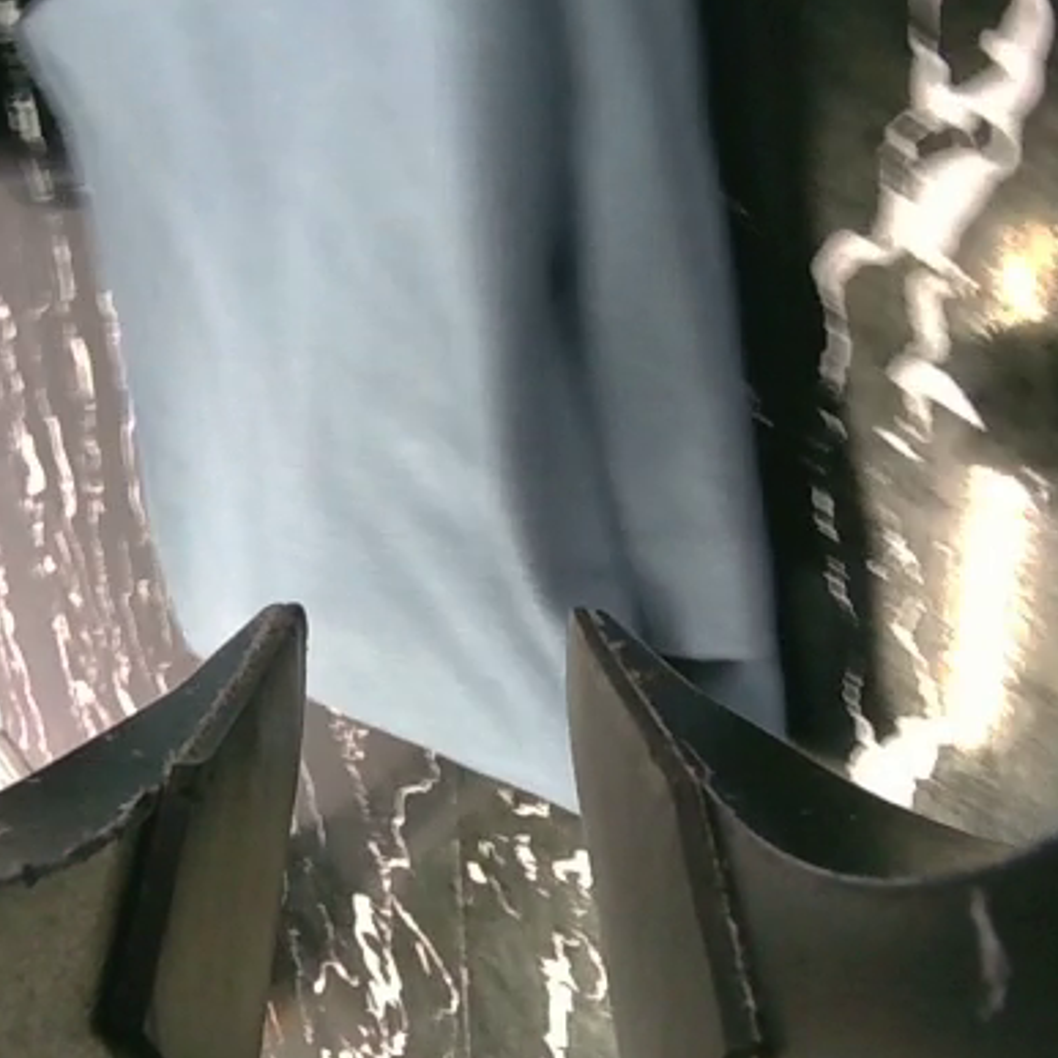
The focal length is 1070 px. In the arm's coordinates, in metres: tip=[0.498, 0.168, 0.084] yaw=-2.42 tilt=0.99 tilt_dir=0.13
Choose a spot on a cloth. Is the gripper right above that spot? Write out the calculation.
Cloth: at (370, 72)
Spot straight below the gripper: (702, 519)
Gap right in the picture ~ -0.063 m
Gap up in the picture ~ 0.071 m
Picture right, in the arm's axes = (cos(yaw), sin(yaw)) = (cos(-2.42), sin(-2.42)) = (-0.751, -0.661)
Picture up, in the arm's axes = (-sin(yaw), cos(yaw)) = (0.661, -0.751)
Move = gap right * picture right + gap up * picture up = -0.063 * (-0.751, -0.661) + 0.071 * (0.661, -0.751) = (0.094, -0.012) m
Target = tip + move = (0.498, 0.168) + (0.094, -0.012) = (0.592, 0.156) m
Distance to move = sqrt(0.094**2 + (-0.012)**2) = 0.095 m
Lined up (within 0.02 m)? 0.095 >= 0.02, so no
